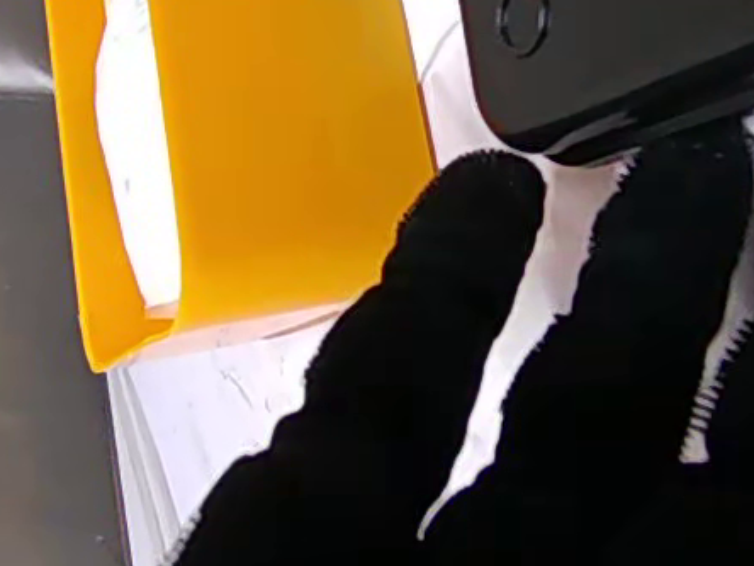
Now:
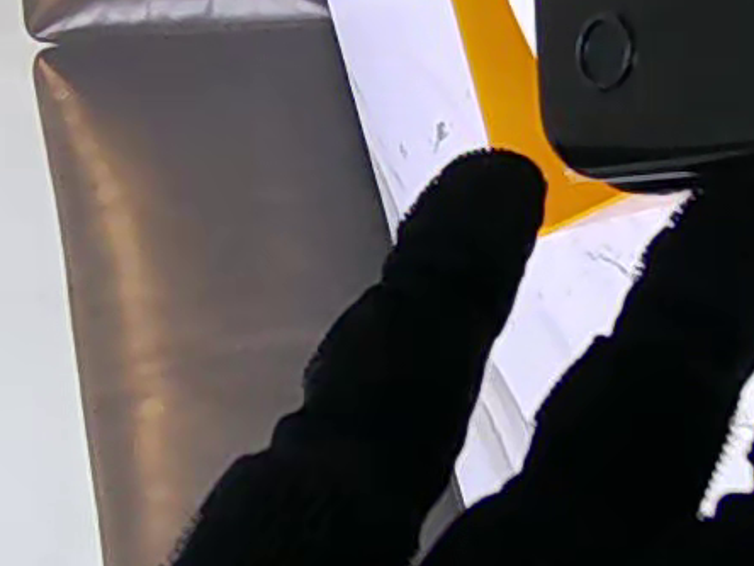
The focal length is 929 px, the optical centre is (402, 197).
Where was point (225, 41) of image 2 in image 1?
out of view
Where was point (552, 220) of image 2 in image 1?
[111, 355]
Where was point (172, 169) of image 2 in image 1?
out of view
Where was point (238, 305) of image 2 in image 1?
out of view
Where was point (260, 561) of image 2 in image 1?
on the gripper
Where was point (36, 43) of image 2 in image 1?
out of view
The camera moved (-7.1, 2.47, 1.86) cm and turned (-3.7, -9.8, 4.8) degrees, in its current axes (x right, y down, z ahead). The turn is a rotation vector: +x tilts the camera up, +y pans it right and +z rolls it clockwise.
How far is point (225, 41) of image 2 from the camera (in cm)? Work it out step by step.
In image 1: out of view, so can't triangulate
Depth by eye ≈ 56.4 cm
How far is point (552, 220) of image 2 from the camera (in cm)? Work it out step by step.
In image 1: (111, 355)
Lens distortion: small
With the camera's turn undone = (111, 355) rotated by (3.7, 9.8, -4.8) degrees = (291, 305)
Parallax in x = 291 − 552 = -261 px
Pixels from centre = 291 − 402 = -111 px
Depth = (focal length × move right − pixels from centre × move ahead) ÷ parallax = (929 × (-7.1) − (-111) × 1.86) ÷ (-261) = (-6595.9 − (-206.46)) ÷ (-261) = -6389.44 ÷ (-261) = 24.5 cm
